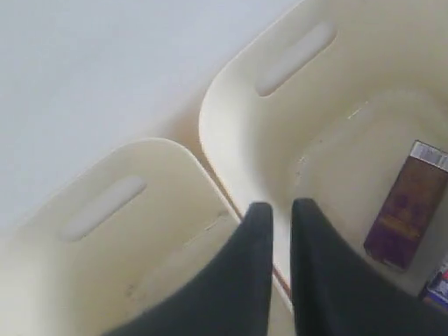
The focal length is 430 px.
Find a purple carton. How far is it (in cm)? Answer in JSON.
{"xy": [408, 206], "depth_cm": 30.0}
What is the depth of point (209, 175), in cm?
25.9
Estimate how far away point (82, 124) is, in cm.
27.7
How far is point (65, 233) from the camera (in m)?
0.33
